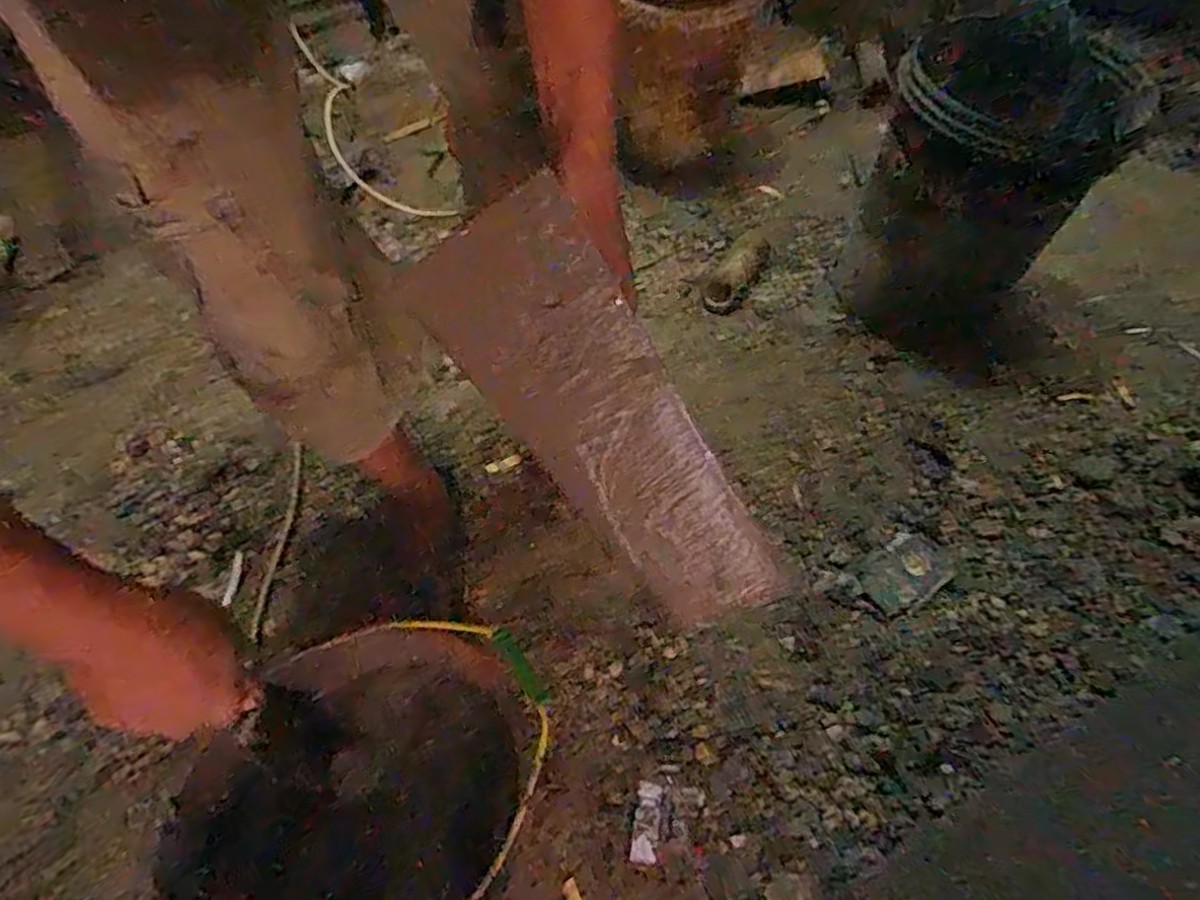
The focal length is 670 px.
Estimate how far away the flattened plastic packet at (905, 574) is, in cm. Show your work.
Endpoints: (868, 600), (939, 548)
Actual span ≈ 11.5 cm
Span in the image = sqrt((939 - 868)^2 + (600 - 548)^2) = 88 px
Distance from the camera = focal length * actual span / span in the image = 670 * 11.5 / 88 = 87.6 cm
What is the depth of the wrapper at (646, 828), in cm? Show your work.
Endpoints: (652, 782), (641, 865)
Actual span ≈ 9.0 cm
Span in the image = sqrt((652 - 641)^2 + (865 - 782)^2) = 84 px
Distance from the camera = focal length * actual span / span in the image = 670 * 9.0 / 84 = 71.8 cm
